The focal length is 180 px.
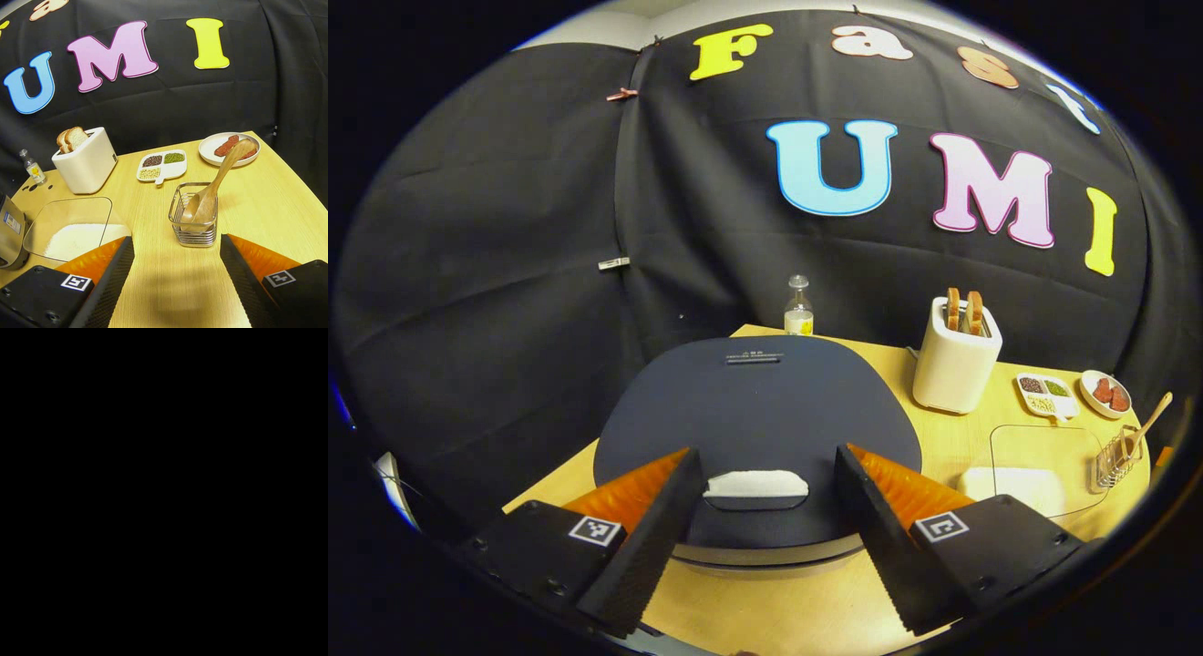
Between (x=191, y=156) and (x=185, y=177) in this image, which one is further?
(x=191, y=156)

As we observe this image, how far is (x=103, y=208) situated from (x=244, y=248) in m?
0.349

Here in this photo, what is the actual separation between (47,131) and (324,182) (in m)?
1.394

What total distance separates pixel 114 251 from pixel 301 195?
1.377 ft

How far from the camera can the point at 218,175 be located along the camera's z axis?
0.276 metres

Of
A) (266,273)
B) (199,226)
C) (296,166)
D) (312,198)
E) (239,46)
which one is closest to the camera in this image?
(266,273)

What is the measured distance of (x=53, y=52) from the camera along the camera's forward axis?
0.496 meters

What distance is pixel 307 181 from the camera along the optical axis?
70.8cm

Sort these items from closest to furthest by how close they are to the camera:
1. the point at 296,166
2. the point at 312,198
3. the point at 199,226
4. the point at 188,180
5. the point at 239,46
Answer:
the point at 199,226
the point at 312,198
the point at 188,180
the point at 239,46
the point at 296,166

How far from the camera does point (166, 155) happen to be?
2.016ft

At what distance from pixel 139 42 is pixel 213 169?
2.093ft

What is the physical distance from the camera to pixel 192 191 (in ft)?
1.111

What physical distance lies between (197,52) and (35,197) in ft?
3.251

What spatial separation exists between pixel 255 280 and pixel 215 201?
8.73 inches

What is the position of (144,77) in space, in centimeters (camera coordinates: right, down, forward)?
(-8.6, -40.7, 64.4)

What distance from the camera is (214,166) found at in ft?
1.685

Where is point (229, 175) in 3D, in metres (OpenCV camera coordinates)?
(0.181, 0.036, 0.461)

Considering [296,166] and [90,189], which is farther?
[296,166]

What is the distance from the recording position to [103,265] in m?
0.094

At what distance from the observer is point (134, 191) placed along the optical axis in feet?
1.625

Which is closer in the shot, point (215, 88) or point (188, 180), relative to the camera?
point (188, 180)

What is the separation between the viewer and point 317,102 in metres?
0.516

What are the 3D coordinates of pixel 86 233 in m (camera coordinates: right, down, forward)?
(-0.192, 0.192, 0.369)
